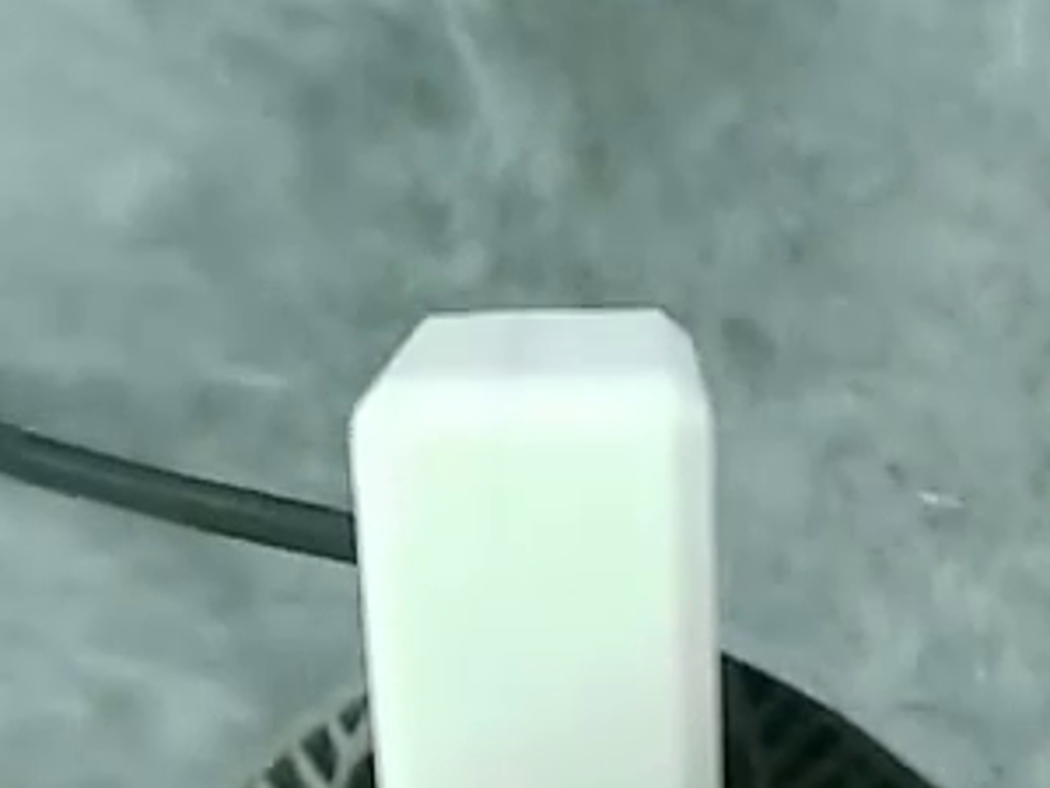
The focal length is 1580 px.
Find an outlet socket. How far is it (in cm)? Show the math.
Position in the image: (537, 537)
Endpoints: (372, 733), (718, 723)
Size in pixels = sqrt((718 - 372)^2 + (733 - 723)^2) = 346 px
Physical size ≈ 2.2 cm
Distance from the camera = focal length * physical size / size in pixels = 1580 * 2.2 / 346 = 10.0 cm
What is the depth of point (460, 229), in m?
0.17
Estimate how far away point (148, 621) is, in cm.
17.0
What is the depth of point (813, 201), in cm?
17.5
